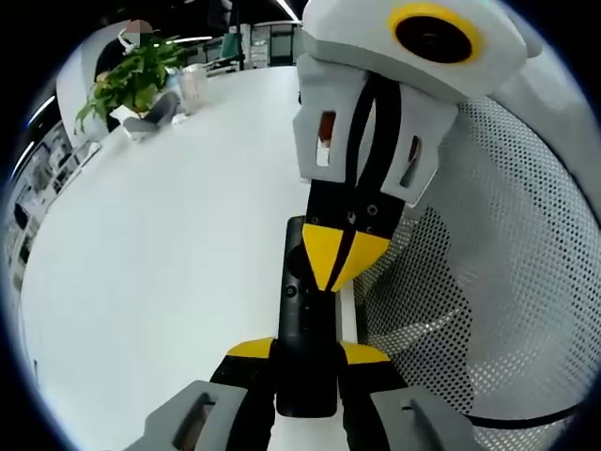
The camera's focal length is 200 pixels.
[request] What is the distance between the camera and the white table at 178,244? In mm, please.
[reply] about 164 millimeters
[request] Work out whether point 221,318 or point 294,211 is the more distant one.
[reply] point 294,211
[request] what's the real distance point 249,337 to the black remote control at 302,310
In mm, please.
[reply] about 45 millimeters
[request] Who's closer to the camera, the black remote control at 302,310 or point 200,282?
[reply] the black remote control at 302,310
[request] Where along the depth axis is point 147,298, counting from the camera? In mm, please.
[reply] about 131 millimeters
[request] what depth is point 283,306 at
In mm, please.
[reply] about 127 millimeters
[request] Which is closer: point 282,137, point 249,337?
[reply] point 249,337
